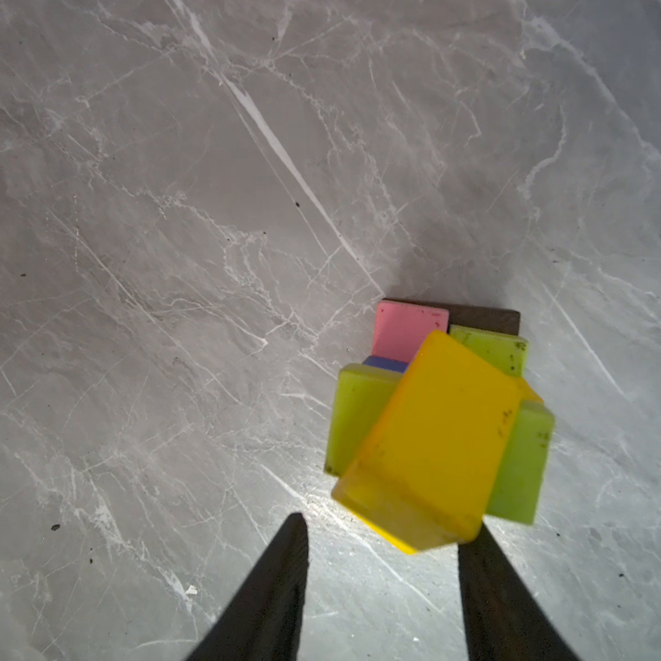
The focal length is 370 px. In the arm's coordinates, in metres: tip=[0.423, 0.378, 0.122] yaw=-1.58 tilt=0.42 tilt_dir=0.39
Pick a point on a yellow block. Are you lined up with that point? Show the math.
Yellow block: pixel (418, 478)
Going straight down, the gripper lands at: (378, 531)
Error right in the image ~ 0.010 m
Error up in the image ~ 0.018 m
Image right, in the arm's axes = (cos(yaw), sin(yaw)) = (cos(-1.58), sin(-1.58)) = (-0.009, -1.000)
Image up, in the arm's axes = (-sin(yaw), cos(yaw)) = (1.000, -0.009)
Move = error right * image right + error up * image up = 0.010 * (-0.009, -1.000) + 0.018 * (1.000, -0.009) = (0.018, -0.010) m
Goal = tip + move = (0.423, 0.378) + (0.018, -0.010) = (0.441, 0.368) m
Length of the move = sqrt(0.018**2 + (-0.010)**2) = 0.021 m
Lined up (within 0.02 m)? 0.021 >= 0.02, so no
